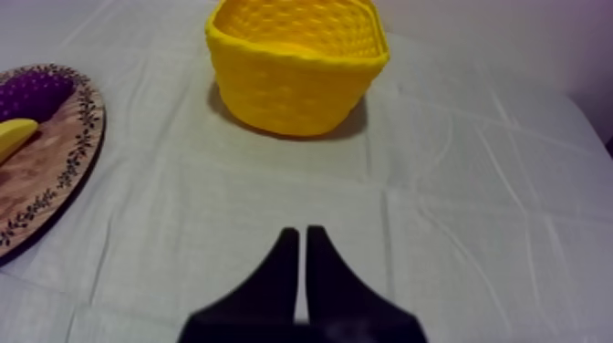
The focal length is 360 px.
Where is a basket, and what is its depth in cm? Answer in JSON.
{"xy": [292, 91], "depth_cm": 31.5}
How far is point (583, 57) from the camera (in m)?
0.609
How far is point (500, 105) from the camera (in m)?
0.533
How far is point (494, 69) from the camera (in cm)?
62.9
